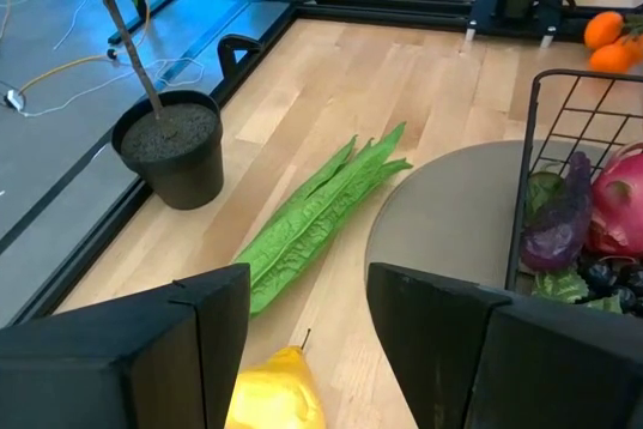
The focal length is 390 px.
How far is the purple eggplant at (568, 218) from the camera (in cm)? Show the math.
Actual size ~ 3.9 cm
Endpoints: (546, 204), (587, 230)
Size in pixels = sqrt((587 - 546)**2 + (230 - 204)**2) = 49 px
Distance from the camera = focal length * actual size / size in pixels = 390 * 3.9 / 49 = 31.0 cm
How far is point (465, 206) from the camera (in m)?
0.47
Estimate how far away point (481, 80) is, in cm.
66.2
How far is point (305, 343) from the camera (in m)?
0.38
